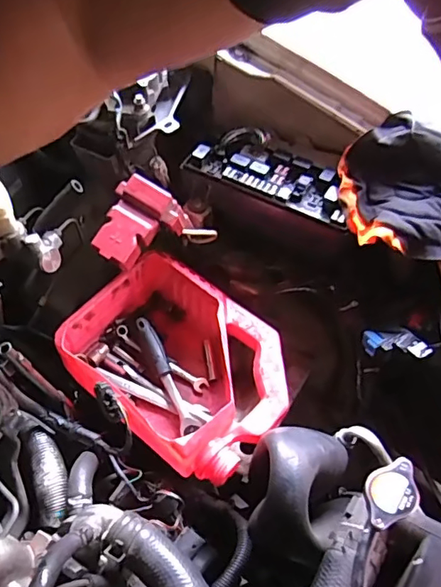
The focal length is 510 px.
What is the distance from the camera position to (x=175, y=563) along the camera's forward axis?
1.378ft

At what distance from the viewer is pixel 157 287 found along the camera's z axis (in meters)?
0.75

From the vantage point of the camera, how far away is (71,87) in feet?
1.07

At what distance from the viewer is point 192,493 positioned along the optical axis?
622 millimetres

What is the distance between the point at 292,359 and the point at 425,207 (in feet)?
0.86

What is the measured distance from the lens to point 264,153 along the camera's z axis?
67.5cm

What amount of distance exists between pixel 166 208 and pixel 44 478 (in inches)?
13.07

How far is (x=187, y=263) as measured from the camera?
714 mm

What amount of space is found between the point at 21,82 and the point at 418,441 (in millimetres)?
579

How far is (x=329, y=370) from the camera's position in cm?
74.1

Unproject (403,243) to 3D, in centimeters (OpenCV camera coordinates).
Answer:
(19.4, -5.0, 58.2)

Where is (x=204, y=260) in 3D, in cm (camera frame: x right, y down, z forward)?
(-2.3, -4.0, 70.7)

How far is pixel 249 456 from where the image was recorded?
63.3cm

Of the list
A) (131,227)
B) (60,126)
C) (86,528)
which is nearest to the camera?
(60,126)

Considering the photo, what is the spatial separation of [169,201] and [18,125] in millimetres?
265

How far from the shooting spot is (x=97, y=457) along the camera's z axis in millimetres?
546

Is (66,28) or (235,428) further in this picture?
(235,428)

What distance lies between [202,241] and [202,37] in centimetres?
40.1

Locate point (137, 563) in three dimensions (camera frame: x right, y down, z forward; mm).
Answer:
(-74, 242, 421)

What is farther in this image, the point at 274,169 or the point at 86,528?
the point at 274,169

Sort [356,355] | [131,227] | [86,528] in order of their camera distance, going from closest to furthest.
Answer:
[86,528]
[131,227]
[356,355]

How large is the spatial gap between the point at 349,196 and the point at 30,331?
18.79 inches

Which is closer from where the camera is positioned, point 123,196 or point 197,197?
point 123,196
